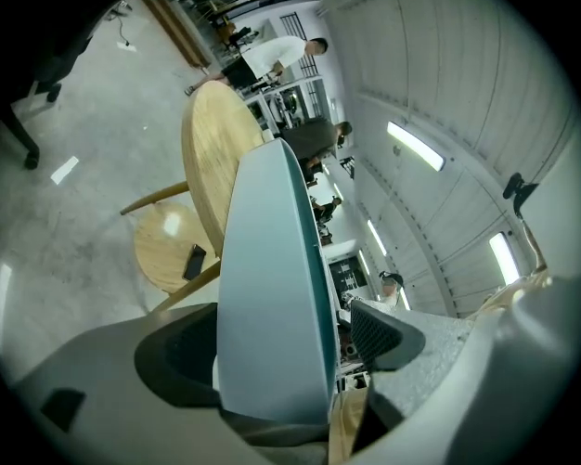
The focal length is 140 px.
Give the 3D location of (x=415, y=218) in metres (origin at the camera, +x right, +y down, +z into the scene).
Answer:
(3.356, -0.373, 3.056)

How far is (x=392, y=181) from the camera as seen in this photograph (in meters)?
3.549

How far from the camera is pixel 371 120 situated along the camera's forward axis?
2.998 m

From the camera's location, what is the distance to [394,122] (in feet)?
7.368

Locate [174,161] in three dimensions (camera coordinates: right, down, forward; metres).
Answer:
(-0.916, -0.558, 0.848)

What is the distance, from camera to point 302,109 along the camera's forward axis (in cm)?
234.1

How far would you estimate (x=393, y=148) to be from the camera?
111.58 inches

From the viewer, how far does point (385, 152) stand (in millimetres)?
3252

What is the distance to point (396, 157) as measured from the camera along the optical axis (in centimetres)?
288.0

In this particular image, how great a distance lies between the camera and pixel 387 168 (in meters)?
3.537

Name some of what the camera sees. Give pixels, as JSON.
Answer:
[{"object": "folder", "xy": [272, 273]}]
